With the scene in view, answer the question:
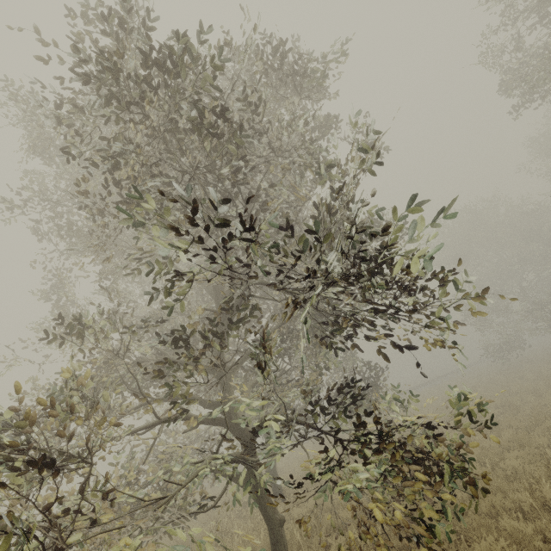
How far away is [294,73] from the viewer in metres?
6.08

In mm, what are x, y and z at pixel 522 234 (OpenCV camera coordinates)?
(23012, -3815, 25703)

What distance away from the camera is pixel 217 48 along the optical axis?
439 centimetres

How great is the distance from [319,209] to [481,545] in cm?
644

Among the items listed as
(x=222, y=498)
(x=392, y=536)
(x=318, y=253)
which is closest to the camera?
(x=318, y=253)

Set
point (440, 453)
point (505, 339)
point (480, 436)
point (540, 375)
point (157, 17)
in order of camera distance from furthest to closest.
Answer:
1. point (505, 339)
2. point (540, 375)
3. point (480, 436)
4. point (440, 453)
5. point (157, 17)

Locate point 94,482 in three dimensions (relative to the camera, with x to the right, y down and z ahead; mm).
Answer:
(-5787, 6611, 8797)

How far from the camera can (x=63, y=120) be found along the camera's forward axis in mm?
4625

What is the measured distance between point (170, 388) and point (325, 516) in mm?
7109

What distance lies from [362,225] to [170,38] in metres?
4.44

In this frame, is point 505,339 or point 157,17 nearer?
point 157,17

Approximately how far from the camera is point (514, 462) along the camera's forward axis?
7520mm

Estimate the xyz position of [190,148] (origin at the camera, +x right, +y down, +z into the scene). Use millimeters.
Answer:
(-1836, -2749, 5965)

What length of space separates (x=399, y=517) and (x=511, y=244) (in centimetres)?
3149

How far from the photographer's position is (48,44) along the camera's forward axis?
393 centimetres

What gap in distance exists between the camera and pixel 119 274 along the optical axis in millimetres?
10516

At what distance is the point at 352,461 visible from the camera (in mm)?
12906

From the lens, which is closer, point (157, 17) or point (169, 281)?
point (169, 281)

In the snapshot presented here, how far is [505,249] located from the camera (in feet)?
89.9

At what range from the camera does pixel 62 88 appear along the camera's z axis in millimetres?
4102

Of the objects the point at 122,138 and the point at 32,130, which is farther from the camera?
the point at 32,130
